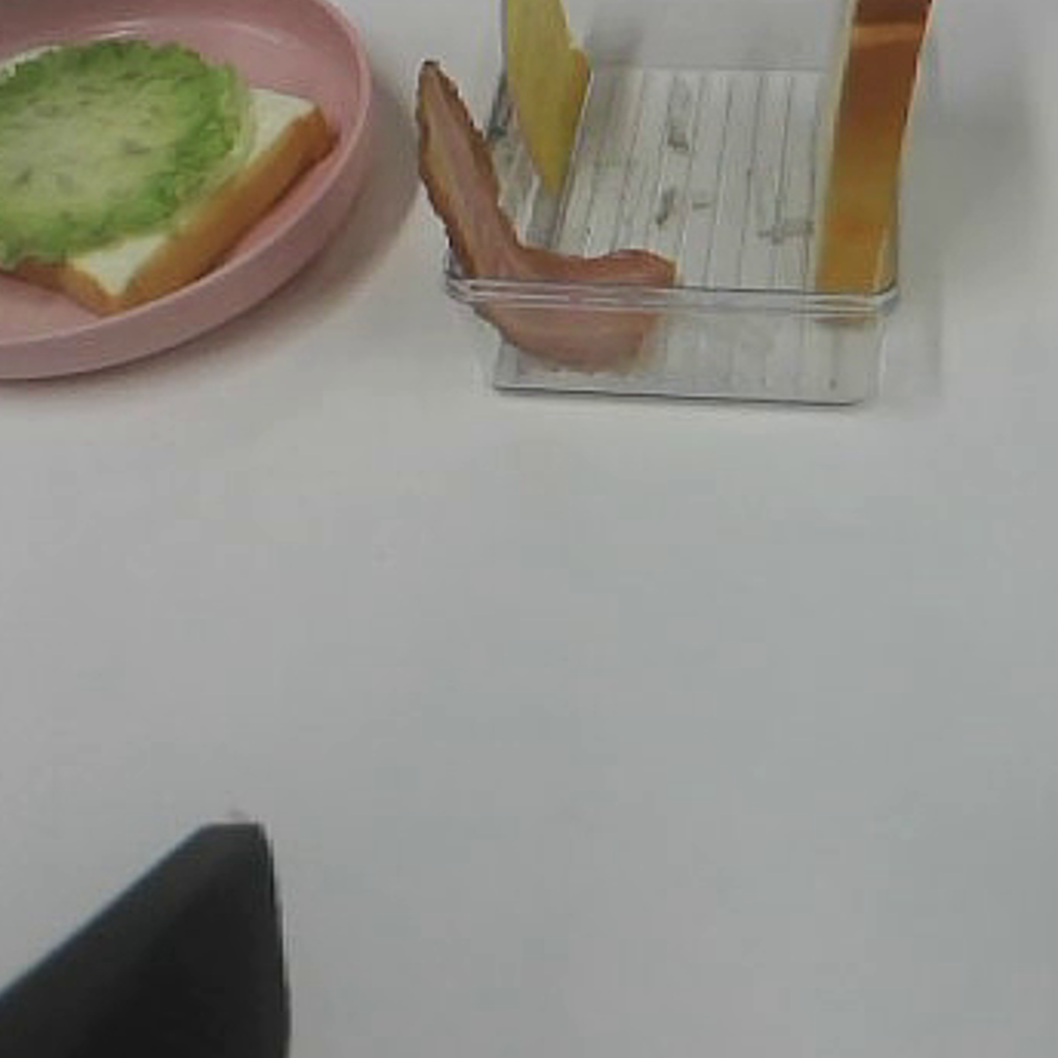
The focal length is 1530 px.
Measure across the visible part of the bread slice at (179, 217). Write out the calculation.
Actual size ≈ 10.8 cm
Edges: (75, 297), (320, 110)
Size in pixels = √((320 - 75)² + (297 - 110)²) = 308 px
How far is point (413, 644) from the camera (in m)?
0.422
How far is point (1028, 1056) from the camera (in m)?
0.343
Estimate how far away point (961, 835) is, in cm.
37.8
